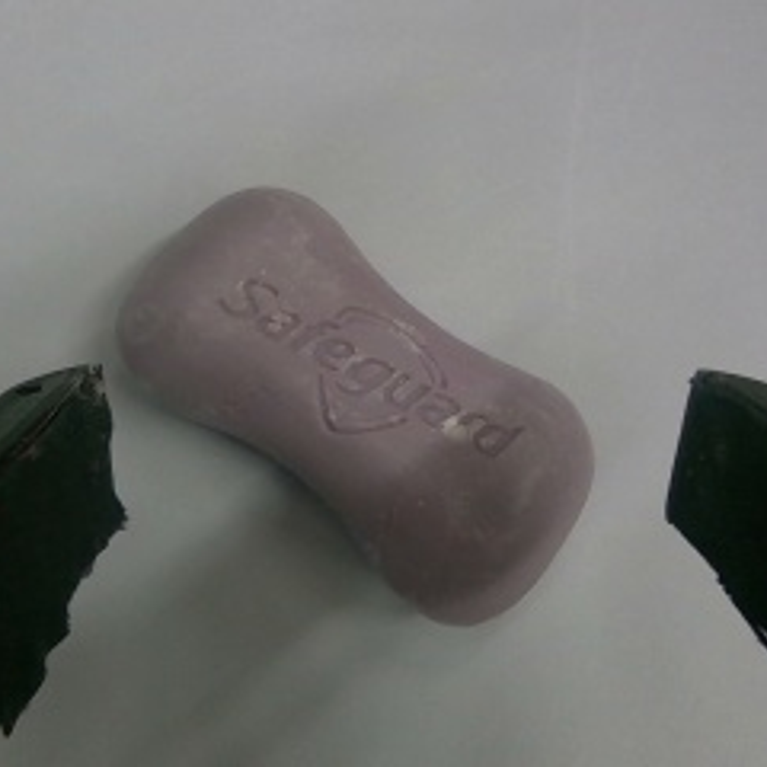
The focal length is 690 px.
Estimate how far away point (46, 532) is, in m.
0.079
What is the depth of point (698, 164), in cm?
18.3
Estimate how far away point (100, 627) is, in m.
0.133
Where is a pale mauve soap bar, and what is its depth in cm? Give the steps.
Position in the image: (270, 333)
Opposite edges: (173, 242), (551, 551)
Apparent size = sqrt((551 - 173)^2 + (551 - 242)^2) = 488 px
Real size: about 9.0 cm
Distance from the camera = focal length * real size / apparent size = 690 * 9.0 / 488 = 12.7 cm
